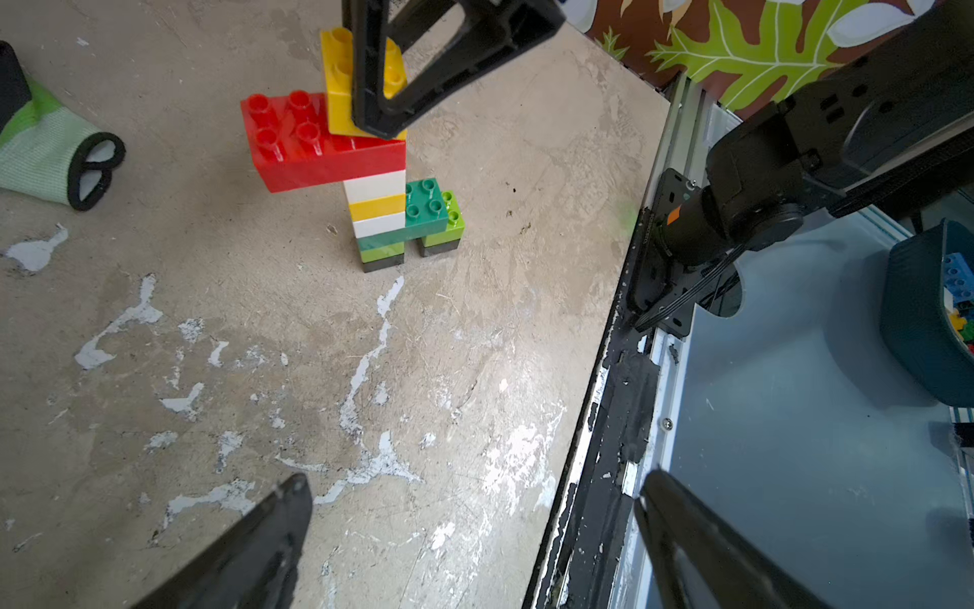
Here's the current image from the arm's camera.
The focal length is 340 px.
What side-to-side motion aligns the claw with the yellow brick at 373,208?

6.1cm left

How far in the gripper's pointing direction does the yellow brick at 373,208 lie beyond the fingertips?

about 13.0cm

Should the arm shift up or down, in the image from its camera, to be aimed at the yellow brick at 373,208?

up

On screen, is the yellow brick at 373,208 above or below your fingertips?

above

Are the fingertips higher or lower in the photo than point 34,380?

lower

